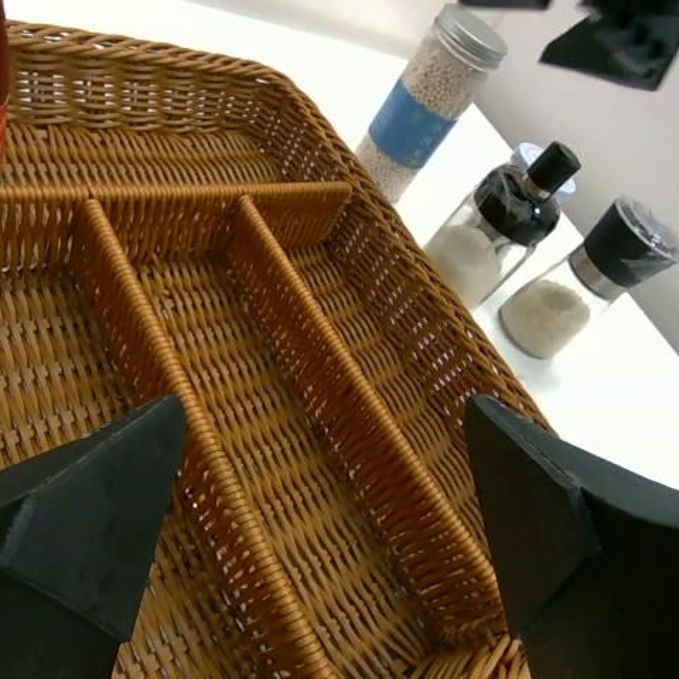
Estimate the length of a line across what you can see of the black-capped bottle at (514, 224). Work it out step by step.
Actual size ≈ 5.7 cm
Endpoints: (476, 189), (537, 246)
Apparent size = √((537 − 476)² + (246 − 189)²) = 83 px
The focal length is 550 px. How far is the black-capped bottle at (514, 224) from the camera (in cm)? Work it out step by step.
Distance from the camera = focal length × actual size ÷ apparent size = 550 × 5.7 ÷ 83 = 37.8 cm
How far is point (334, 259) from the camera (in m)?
0.388
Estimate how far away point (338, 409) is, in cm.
28.1
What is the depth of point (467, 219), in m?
0.378
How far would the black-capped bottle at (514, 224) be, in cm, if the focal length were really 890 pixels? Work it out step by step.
Distance from the camera = focal length × actual size ÷ apparent size = 890 × 5.7 ÷ 83 = 61.1 cm
